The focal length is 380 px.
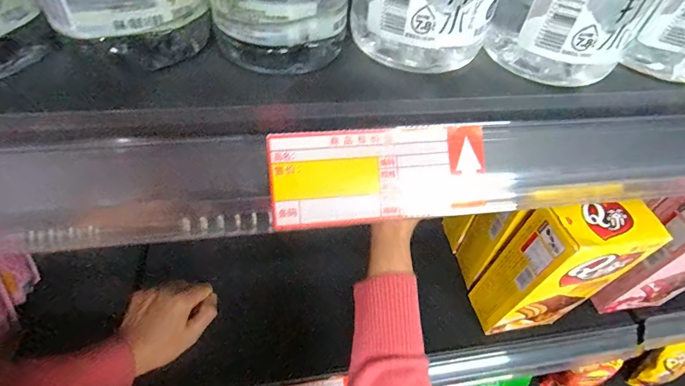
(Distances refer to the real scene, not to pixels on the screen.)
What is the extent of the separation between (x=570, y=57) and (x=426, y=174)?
87 mm

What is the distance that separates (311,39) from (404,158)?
0.067 meters

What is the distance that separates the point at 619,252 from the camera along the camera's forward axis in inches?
13.81

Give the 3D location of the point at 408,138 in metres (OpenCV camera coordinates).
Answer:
(0.028, -0.023, 0.162)

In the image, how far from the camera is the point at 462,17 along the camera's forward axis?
165 millimetres

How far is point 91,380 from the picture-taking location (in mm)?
393

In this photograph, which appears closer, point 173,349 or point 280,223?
point 280,223

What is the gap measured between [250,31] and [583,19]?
0.141 metres

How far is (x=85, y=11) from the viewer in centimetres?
14.3

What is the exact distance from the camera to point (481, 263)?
0.497 m

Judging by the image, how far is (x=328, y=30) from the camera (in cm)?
17.0

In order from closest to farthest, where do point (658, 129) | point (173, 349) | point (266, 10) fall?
point (266, 10) → point (658, 129) → point (173, 349)

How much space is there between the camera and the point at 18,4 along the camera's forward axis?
15.3cm

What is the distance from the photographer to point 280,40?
163 millimetres

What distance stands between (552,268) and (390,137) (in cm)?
29.5

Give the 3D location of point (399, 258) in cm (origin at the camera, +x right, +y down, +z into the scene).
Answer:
(5.3, 6.1, 34.9)

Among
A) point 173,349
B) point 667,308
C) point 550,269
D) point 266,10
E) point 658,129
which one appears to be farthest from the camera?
point 667,308

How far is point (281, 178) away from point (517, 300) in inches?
14.76

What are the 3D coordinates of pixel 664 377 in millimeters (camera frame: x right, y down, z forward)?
(815, 467, 942)

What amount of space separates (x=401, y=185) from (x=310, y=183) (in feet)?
0.127

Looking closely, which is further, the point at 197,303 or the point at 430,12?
the point at 197,303

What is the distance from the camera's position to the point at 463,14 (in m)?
0.164
